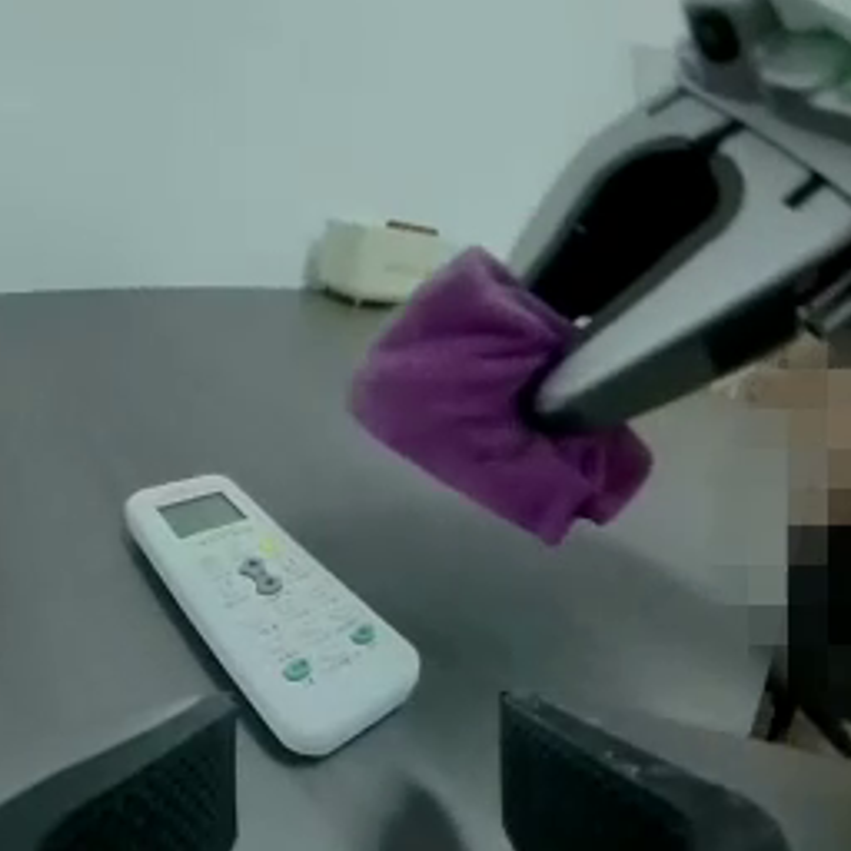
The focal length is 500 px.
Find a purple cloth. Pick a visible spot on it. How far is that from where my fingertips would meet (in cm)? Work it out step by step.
Where the fingertips would meet: pixel (397, 692), depth ≈ 11.0 cm
Purple cloth: pixel (443, 387), depth ≈ 13.5 cm
Ahead = object depth - fingertip depth = 13.5 - 11.0 = 2.5 cm
Right of the fingertips ≈ 1.4 cm
Down from the fingertips ≈ -7.4 cm
Distance = √(ahead² + right² + down²) = √(2.5² + 1.4² + (-7.4)²) = 7.9 cm
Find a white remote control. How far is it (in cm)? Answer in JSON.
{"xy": [310, 656], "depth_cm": 14.3}
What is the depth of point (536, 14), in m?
0.855
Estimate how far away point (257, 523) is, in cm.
19.5
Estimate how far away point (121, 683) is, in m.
0.140
